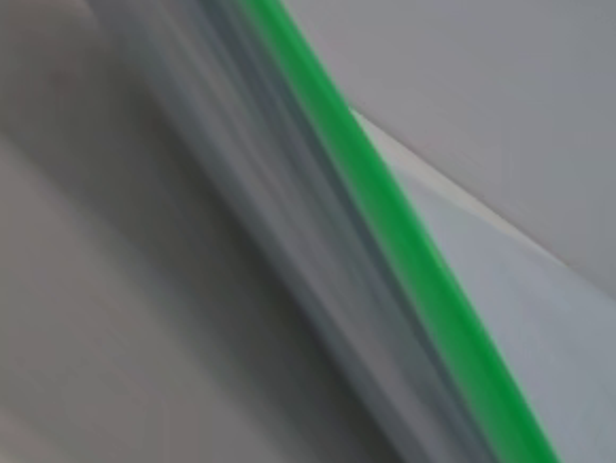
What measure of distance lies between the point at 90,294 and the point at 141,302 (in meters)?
0.012

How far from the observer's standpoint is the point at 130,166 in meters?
0.335

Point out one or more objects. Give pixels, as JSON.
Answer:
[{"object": "zipper", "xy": [417, 258]}]

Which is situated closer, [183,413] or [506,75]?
[183,413]

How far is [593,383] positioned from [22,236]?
0.159m

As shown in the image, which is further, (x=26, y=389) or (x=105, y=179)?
(x=105, y=179)

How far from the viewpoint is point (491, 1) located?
39.9 centimetres

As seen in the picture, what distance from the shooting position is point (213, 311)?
0.300 m

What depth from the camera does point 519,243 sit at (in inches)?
16.02

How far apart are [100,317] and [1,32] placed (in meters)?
0.117

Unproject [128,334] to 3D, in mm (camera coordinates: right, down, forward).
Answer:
(-38, 22, 280)

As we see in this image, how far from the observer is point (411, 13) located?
41.6 cm

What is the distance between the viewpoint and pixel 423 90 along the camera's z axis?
16.51 inches

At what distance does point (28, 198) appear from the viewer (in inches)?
11.96

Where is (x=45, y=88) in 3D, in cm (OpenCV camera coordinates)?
(-6.9, -3.8, 34.9)

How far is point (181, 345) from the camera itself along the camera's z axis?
285 millimetres

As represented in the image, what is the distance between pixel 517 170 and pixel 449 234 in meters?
0.037
